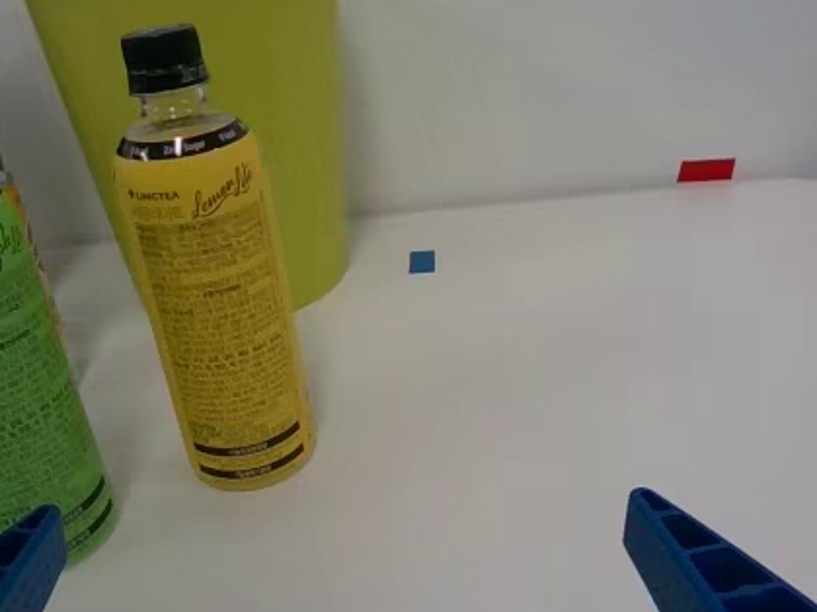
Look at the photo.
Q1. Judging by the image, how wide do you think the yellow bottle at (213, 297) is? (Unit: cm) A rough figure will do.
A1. 6 cm

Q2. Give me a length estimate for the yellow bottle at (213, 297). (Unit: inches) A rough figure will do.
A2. 8 in

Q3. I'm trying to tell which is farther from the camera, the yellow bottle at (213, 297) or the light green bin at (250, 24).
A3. the light green bin

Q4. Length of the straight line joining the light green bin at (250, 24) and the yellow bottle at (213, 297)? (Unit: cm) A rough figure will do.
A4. 19 cm

